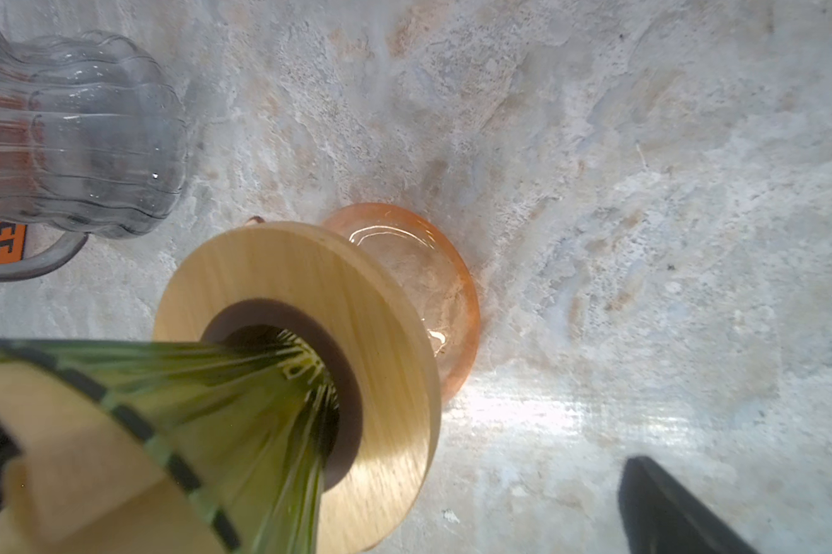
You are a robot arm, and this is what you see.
Is the orange carafe offset from the gripper's forward axis by more than 1 cm? (Y/N) -> Y
Thinking about the orange carafe, would the wooden collar need to go farther away from the camera or closer to the camera to end up in the same spot? -> Farther
Left or right: which way does the orange carafe travel to reach the wooden collar in this shot? -> Left
